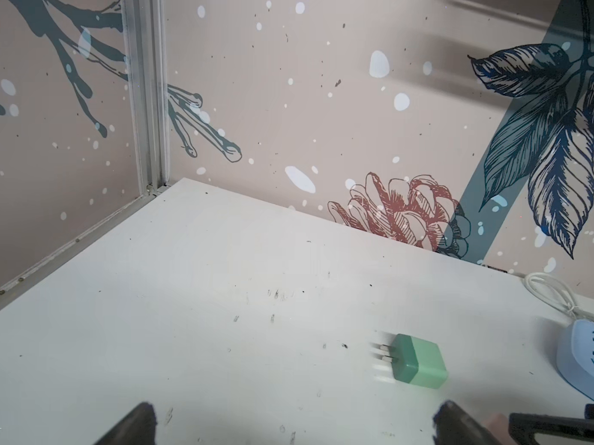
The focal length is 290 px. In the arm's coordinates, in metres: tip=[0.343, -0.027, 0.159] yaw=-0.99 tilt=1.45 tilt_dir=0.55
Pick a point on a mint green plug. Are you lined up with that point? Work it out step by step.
Mint green plug: pixel (420, 368)
Spot straight below the gripper: below the image
Offset right in the image ~ 0.155 m
Offset up in the image ~ 0.123 m
Image right, in the arm's axes = (cos(yaw), sin(yaw)) = (cos(-0.99), sin(-0.99)) = (0.549, -0.836)
Image up, in the arm's axes = (-sin(yaw), cos(yaw)) = (0.836, 0.549)
Move = offset right * image right + offset up * image up = 0.155 * (0.549, -0.836) + 0.123 * (0.836, 0.549) = (0.188, -0.062) m
Goal = tip + move = (0.343, -0.027) + (0.188, -0.062) = (0.531, -0.089) m
Length of the move = sqrt(0.188**2 + (-0.062)**2) = 0.198 m
Lined up (within 0.02 m)? 0.198 >= 0.02, so no
